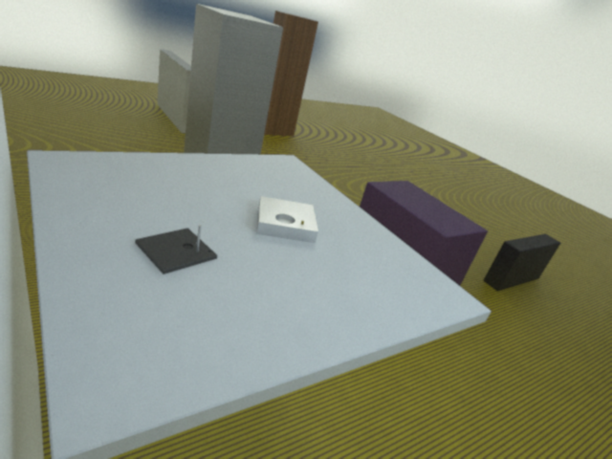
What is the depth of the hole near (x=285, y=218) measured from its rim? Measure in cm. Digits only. 1
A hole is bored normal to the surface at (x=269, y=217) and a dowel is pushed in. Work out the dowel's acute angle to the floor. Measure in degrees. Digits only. 90
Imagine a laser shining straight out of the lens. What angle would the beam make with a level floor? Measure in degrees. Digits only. 28
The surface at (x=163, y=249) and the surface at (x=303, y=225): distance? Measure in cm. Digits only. 29
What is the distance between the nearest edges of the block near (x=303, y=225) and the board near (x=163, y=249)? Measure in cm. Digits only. 12
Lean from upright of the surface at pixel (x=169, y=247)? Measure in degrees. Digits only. 90
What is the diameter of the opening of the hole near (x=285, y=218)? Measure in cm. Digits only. 5
